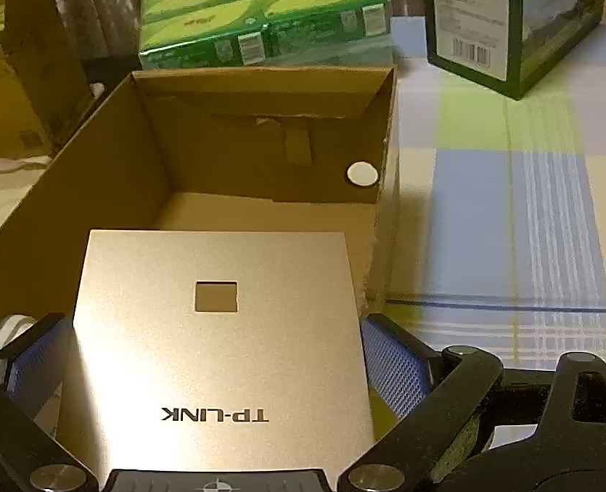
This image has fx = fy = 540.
Input: depth from camera for the flat gold TP-LINK box @ x=218, y=343
Use millimetres.
Output: 138
Input: camera to the spot at pixel x=258, y=226 distance pls
Use millimetres.
Output: 453
Input: depth from camera for the spot at pixel x=458, y=325
Use millimetres.
Output: 370
Input: How much farther from the camera is the spot at pixel x=541, y=44 than the spot at pixel x=267, y=414? Use millimetres.
Output: 389
Input: Can you measure the spot at pixel x=541, y=44 to the flat gold TP-LINK box @ x=218, y=343? Use millimetres.
Output: 528
Input: Tell me how far it is between the spot at pixel x=205, y=415 and the spot at pixel x=553, y=234. Use millimetres.
Output: 364
Input: What is the depth value of the spot at pixel x=205, y=415? Use millimetres.
Output: 126
